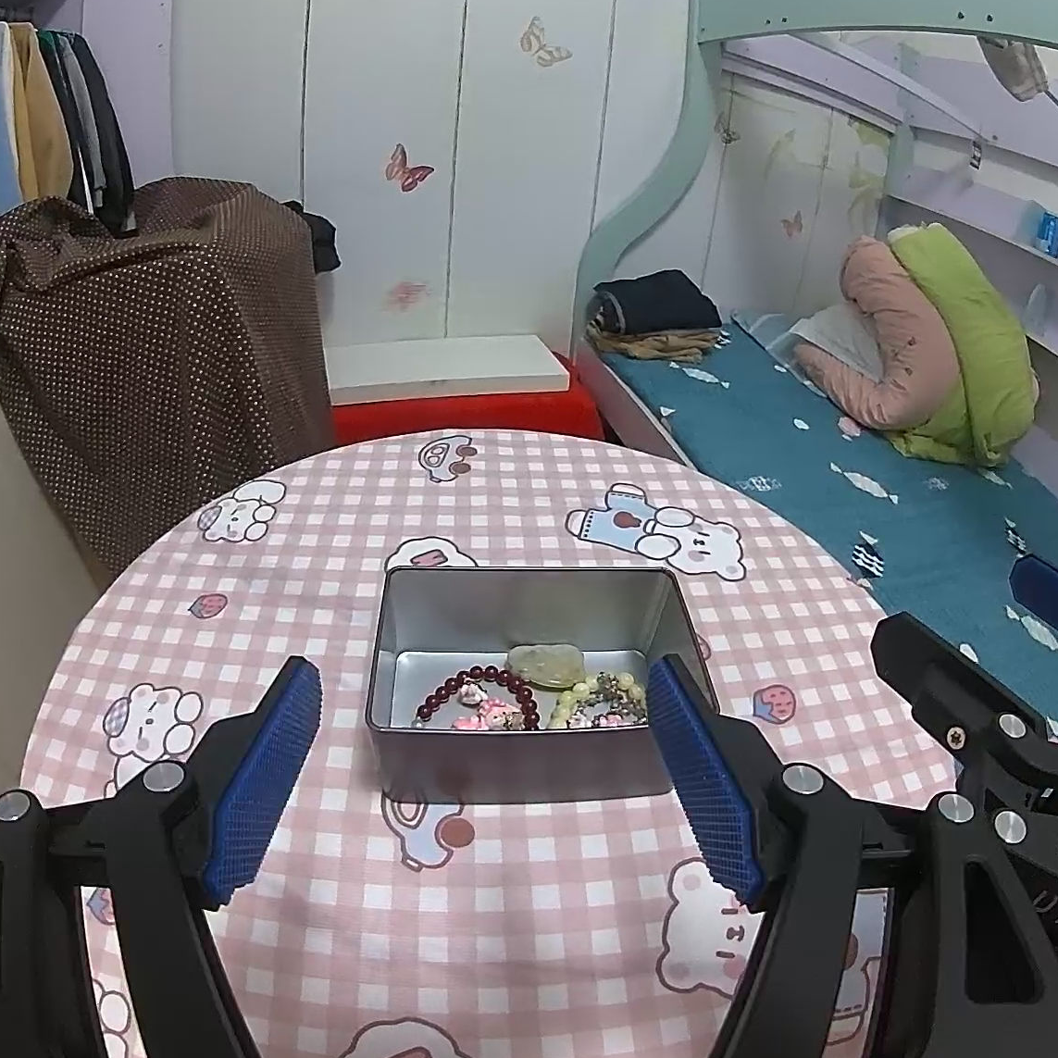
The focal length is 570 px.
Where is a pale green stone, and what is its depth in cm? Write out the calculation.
Pixel: (548, 667)
Opposite edges: (506, 666), (584, 666)
Apparent size = 584 - 506 = 78 px
Real size ≈ 4.3 cm
Depth = focal length × real size / apparent size = 570 × 4.3 / 78 = 31.4 cm
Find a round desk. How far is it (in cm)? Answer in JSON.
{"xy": [578, 964], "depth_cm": 18.5}
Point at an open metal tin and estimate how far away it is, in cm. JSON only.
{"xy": [532, 778], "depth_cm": 23.0}
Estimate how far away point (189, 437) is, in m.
0.792
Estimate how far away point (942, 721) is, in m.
0.088
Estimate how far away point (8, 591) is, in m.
0.697
